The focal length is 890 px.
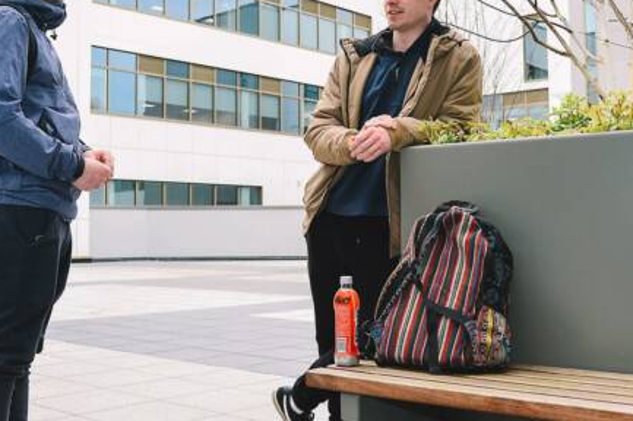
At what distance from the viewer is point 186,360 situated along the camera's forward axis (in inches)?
272

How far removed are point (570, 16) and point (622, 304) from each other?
28.6m

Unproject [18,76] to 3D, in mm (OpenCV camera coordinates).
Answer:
(-952, -427, 2799)

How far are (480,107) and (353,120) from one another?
53 cm

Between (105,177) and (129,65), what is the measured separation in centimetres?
2474

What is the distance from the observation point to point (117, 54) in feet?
86.6

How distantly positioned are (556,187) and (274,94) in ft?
94.3

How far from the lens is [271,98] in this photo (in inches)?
1230

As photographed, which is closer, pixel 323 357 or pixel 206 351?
pixel 323 357

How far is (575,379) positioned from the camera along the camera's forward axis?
271 centimetres

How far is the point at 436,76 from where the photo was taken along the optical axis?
3568mm

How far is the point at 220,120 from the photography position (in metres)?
29.5

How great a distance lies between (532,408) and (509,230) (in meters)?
0.84

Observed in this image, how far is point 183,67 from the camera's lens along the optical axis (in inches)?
1115

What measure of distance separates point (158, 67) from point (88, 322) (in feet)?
62.4

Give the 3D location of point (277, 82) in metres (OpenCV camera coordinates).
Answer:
(-1.41, -4.56, 31.46)

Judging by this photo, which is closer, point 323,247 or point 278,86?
point 323,247

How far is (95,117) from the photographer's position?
2570cm

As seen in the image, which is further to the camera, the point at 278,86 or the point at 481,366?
the point at 278,86

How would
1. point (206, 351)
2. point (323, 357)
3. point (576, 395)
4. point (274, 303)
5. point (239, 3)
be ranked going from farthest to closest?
point (239, 3) → point (274, 303) → point (206, 351) → point (323, 357) → point (576, 395)

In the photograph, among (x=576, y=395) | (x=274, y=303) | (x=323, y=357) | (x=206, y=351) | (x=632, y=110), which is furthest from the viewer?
(x=274, y=303)

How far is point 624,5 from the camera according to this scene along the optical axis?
24.6 m

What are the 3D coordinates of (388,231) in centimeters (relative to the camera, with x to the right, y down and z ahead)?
(29, 9, 365)
